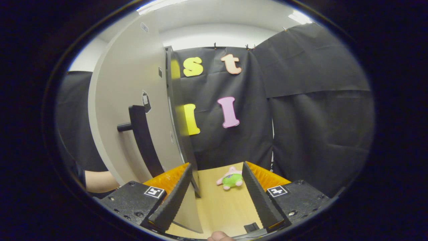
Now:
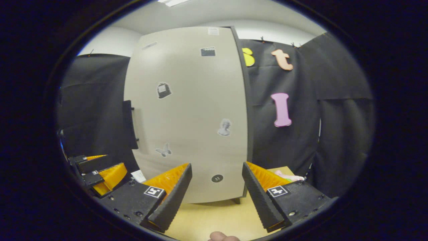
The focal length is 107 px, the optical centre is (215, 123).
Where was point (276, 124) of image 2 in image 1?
[224, 126]
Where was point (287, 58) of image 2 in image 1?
[236, 62]
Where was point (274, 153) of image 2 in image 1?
[228, 152]
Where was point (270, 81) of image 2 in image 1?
[218, 86]
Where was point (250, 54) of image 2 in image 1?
[200, 63]
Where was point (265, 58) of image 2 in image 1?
[214, 65]
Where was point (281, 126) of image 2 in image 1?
[229, 126]
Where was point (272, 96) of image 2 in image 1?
[218, 101]
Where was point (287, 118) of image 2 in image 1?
[234, 119]
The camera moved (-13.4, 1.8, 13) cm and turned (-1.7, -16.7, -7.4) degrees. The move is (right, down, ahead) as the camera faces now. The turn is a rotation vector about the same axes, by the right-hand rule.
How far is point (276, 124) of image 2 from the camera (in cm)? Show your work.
Same point in image 1: (224, 126)
Lens distortion: too large to triangulate
Estimated depth ≈ 77.2 cm
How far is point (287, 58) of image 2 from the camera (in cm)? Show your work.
Same point in image 1: (236, 62)
Lens distortion: too large to triangulate
Estimated depth ≈ 72.3 cm
